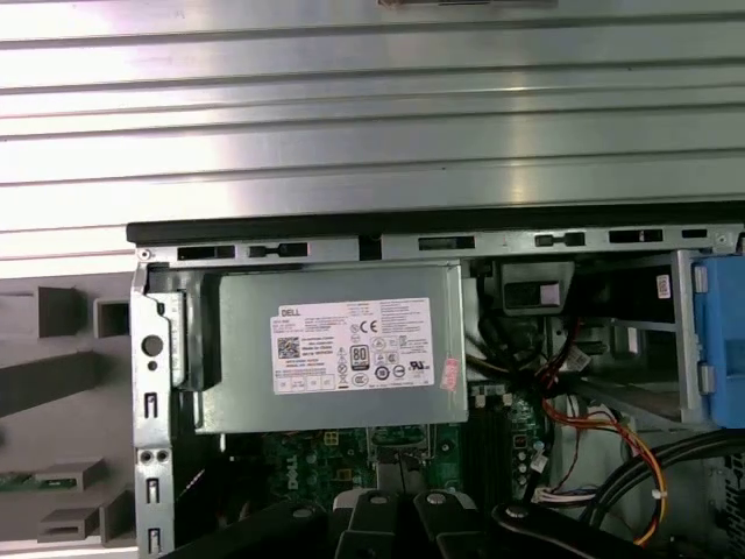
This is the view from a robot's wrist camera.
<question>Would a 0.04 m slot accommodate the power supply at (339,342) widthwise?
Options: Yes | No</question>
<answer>No</answer>
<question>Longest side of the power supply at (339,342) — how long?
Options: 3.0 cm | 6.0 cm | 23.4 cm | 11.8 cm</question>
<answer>11.8 cm</answer>
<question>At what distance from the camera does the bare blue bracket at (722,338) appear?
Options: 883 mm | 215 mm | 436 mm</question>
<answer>215 mm</answer>
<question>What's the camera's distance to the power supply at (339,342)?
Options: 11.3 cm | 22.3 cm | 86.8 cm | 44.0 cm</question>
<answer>22.3 cm</answer>
